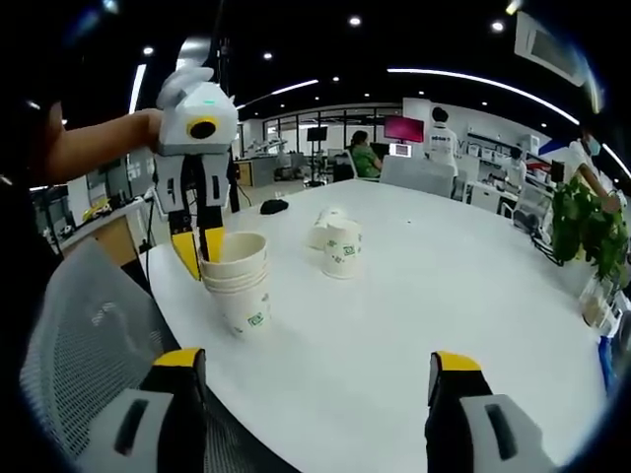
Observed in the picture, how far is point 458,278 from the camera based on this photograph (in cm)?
33.3

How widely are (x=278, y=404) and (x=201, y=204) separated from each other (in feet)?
0.694

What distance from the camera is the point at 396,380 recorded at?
179 mm

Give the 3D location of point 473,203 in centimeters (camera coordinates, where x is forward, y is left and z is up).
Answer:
(199.4, -196.2, 62.9)

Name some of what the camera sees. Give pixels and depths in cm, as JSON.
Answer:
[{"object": "white table", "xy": [414, 296], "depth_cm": 30.0}]

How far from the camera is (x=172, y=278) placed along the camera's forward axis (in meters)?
0.340

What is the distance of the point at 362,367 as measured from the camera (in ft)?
0.655

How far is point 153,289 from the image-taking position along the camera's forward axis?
306mm

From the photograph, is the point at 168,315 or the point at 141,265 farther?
the point at 141,265

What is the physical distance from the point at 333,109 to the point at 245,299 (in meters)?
5.892

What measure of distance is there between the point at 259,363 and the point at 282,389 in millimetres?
43

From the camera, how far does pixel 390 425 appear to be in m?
0.135

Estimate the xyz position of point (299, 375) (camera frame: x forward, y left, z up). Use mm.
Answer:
(192, 18, -129)

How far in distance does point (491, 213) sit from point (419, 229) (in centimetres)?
68.0

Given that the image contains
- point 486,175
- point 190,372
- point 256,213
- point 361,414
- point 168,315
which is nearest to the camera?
point 190,372

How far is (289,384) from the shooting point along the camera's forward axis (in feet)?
0.597

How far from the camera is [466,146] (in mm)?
3202
